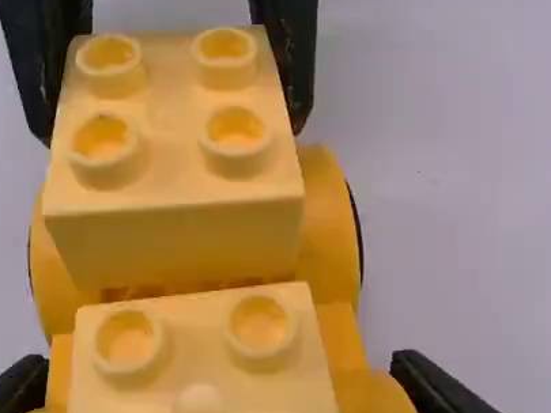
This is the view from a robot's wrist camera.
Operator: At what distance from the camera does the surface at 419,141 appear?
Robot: Roughly 0.149 meters.
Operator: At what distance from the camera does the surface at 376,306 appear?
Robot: Roughly 0.118 meters.
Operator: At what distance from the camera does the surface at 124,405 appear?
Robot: Roughly 0.063 meters.
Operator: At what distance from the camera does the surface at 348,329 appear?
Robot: Roughly 0.089 meters.
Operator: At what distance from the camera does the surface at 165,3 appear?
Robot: Roughly 0.190 meters.
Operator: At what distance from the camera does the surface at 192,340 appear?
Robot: Roughly 0.068 meters.
